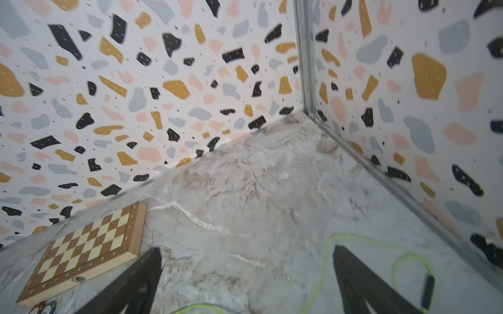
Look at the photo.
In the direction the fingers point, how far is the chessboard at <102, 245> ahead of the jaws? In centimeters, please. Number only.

19.3

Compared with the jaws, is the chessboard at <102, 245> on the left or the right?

left

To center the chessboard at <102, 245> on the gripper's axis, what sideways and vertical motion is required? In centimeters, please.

31.5 left, 24.2 down

